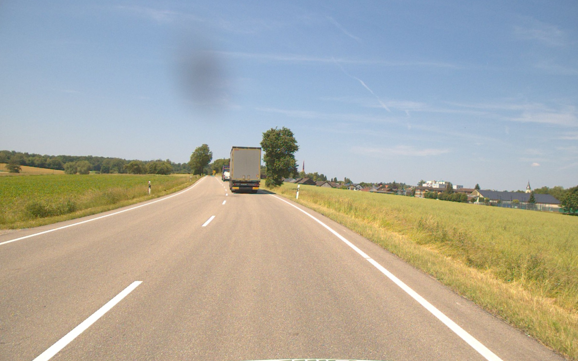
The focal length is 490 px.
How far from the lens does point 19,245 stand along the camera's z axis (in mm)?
10880

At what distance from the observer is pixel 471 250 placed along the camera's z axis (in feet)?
45.3

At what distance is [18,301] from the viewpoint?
602cm

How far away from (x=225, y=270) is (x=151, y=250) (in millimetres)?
2723

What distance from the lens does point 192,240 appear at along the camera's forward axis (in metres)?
11.9

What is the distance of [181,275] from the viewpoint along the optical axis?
7790 millimetres

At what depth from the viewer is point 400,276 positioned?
25.4 ft

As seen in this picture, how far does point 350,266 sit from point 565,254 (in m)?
8.78

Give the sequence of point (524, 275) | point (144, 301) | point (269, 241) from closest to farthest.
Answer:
point (144, 301) → point (524, 275) → point (269, 241)

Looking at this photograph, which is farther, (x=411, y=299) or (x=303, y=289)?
(x=303, y=289)

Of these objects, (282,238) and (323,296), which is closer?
(323,296)

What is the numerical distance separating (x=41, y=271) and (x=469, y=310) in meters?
6.42

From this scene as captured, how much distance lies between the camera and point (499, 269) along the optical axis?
34.4 feet

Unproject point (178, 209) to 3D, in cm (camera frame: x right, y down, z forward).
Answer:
(-512, 127, 2292)

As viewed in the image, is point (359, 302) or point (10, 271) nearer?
point (359, 302)

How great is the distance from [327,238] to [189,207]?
13.0 meters

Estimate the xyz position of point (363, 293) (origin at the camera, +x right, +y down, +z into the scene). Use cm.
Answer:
(100, 145, 664)

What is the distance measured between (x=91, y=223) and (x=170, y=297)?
1049 cm

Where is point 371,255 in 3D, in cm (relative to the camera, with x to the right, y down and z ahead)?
(166, 144, 997)

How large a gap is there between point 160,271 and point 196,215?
36.6ft

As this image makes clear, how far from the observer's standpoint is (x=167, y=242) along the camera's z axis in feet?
37.8

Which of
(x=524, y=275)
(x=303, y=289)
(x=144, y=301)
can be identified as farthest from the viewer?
(x=524, y=275)

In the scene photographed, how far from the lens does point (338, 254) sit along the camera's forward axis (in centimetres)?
998
